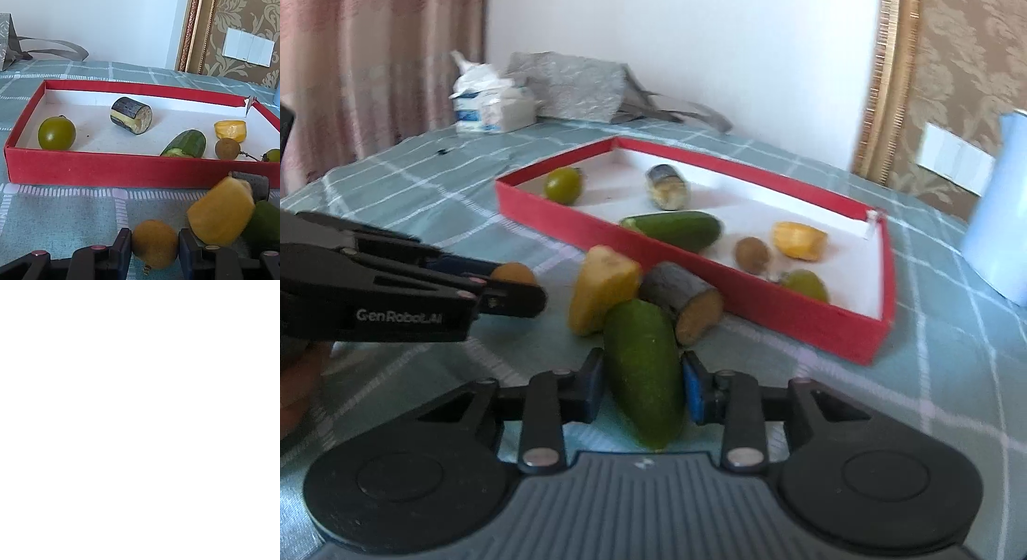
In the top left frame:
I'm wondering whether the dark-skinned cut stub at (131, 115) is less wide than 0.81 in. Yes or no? no
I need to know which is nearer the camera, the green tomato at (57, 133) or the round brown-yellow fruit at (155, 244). the round brown-yellow fruit
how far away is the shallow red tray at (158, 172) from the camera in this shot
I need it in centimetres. about 21.3 cm
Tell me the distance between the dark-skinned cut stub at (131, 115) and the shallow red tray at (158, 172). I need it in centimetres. about 9.2 cm
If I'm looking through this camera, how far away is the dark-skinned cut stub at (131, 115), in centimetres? about 27.8 cm
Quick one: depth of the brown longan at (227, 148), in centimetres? about 27.6 cm
